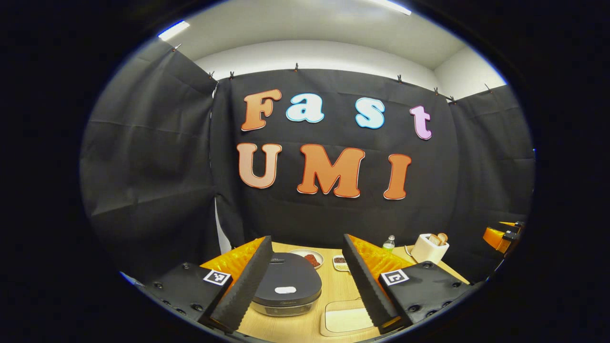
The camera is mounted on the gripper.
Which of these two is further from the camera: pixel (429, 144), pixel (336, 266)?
Pixel (429, 144)
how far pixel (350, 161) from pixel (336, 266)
653 millimetres
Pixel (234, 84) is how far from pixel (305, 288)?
1407 millimetres
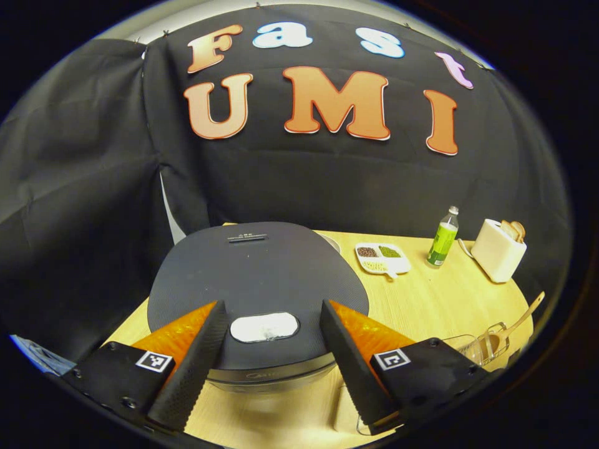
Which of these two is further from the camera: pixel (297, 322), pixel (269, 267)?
Pixel (269, 267)
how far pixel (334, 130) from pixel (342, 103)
120 millimetres
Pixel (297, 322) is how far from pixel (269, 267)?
77 millimetres
